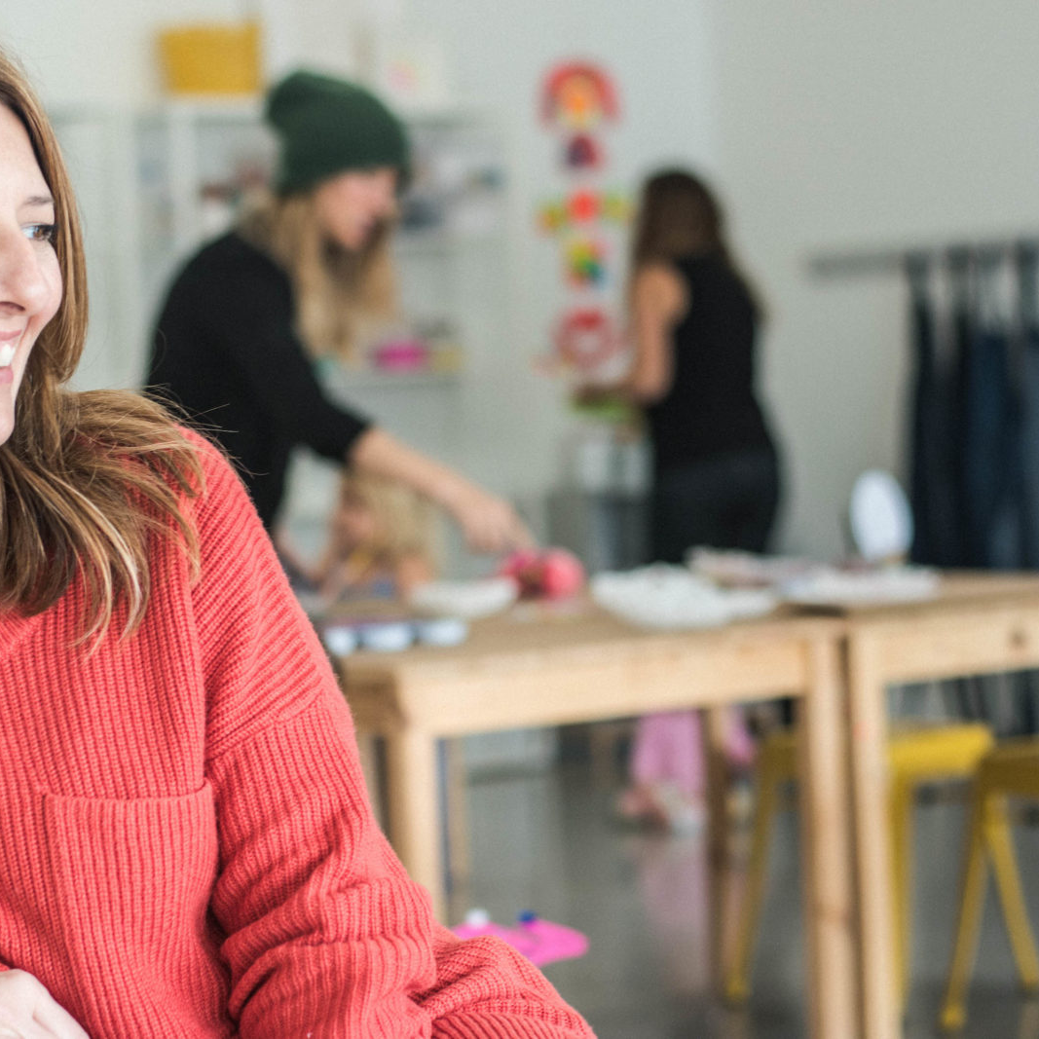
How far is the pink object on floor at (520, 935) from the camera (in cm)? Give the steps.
Endpoints: (466, 913), (580, 956)
True size ≈ 12.0 cm
Apparent size = √((580 - 466)² + (956 - 913)²) = 122 px
Focal length ≈ 1670 px
Distance = focal length × true size / apparent size = 1670 × 12.0 / 122 = 164.3 cm
